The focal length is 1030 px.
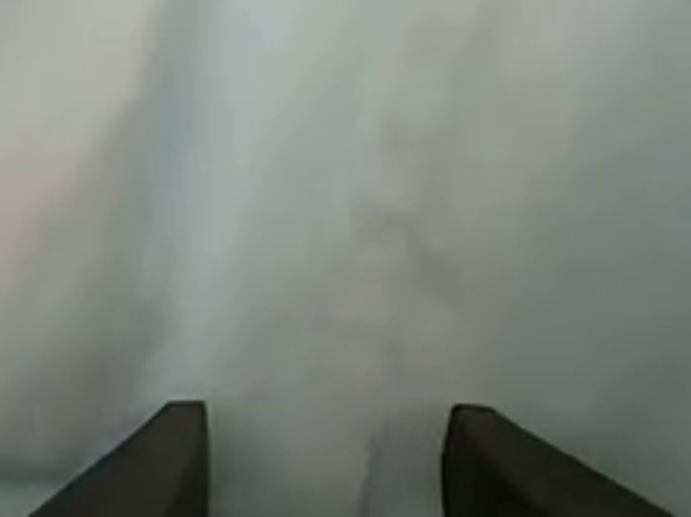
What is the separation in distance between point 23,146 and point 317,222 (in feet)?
0.11

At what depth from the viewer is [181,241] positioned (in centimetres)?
11.4

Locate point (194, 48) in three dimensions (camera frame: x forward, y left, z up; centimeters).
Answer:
(11.5, 1.7, 2.4)

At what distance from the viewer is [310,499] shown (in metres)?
0.11

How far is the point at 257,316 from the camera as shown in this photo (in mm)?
114

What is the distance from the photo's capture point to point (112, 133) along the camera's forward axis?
113mm

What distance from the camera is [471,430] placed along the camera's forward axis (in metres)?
0.10

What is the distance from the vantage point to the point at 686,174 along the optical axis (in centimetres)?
11.6

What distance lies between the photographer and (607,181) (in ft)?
0.38

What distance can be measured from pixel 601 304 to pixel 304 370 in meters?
0.03

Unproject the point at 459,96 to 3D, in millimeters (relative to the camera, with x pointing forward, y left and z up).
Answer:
(116, -12, 18)

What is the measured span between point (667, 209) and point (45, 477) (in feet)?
0.25

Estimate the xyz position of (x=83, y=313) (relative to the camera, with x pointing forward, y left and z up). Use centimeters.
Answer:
(11.3, 3.0, -0.6)

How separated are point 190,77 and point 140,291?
2.5 centimetres

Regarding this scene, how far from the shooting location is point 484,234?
0.12 meters

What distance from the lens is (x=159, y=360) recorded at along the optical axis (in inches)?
4.50
